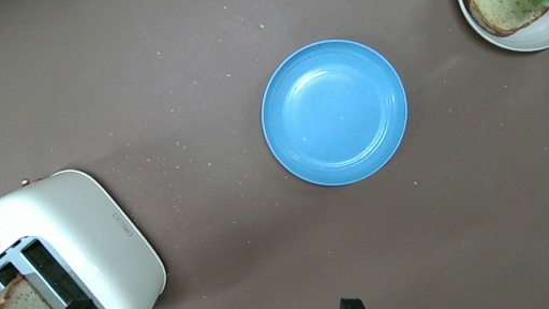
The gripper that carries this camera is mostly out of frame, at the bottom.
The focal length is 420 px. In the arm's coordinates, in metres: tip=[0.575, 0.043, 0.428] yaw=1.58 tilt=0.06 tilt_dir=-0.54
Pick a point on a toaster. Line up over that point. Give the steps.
Toaster: at (118, 248)
Going straight down, the gripper lands at: (246, 152)
Gap right in the image ≈ -0.161 m
Gap up in the image ≈ -0.105 m
Image right, in the arm's axes = (cos(yaw), sin(yaw)) = (cos(1.58), sin(1.58)) = (-0.009, 1.000)
Image up, in the arm's axes = (-sin(yaw), cos(yaw)) = (-1.000, -0.009)
Move = gap right × image right + gap up × image up = -0.161 × (-0.009, 1.000) + (-0.105) × (-1.000, -0.009) = (0.106, -0.160) m
New position = tip + move = (0.575, 0.043) + (0.106, -0.160) = (0.681, -0.117) m
Length of the move = √(0.106² + (-0.160)²) = 0.192 m
Lined up to begin with (within 0.02 m)? 0.192 ≥ 0.02, so no
